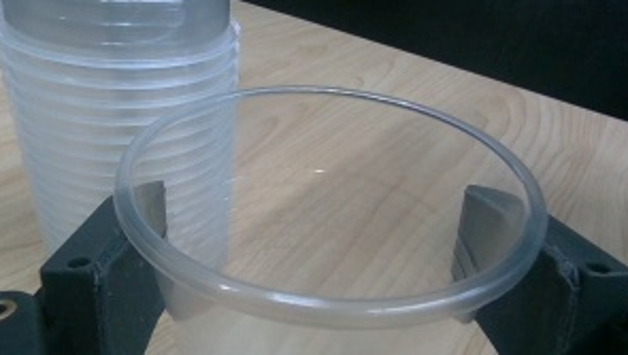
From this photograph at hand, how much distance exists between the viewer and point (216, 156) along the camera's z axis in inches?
4.30

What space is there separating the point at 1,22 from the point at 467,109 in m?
0.330

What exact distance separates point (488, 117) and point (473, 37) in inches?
34.01

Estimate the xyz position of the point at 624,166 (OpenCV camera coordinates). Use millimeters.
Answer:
(209, -7, 332)

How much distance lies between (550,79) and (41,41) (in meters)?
1.153

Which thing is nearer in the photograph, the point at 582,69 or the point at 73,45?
the point at 73,45

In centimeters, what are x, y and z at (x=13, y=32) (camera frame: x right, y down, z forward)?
(-7.7, -3.7, 11.2)

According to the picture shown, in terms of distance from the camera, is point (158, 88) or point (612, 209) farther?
point (612, 209)

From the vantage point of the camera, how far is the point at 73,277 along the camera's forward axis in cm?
6.2

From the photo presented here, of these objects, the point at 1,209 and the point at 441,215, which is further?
the point at 1,209

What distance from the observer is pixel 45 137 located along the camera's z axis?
0.121m

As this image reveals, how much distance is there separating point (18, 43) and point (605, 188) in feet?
1.048

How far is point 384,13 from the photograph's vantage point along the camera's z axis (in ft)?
4.099

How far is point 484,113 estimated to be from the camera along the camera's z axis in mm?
376

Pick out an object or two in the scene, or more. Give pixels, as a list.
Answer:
- single clear cup (320, 266)

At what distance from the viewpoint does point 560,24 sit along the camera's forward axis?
3.430 feet

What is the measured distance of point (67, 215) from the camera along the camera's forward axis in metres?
0.135

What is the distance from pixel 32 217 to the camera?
19.0 cm
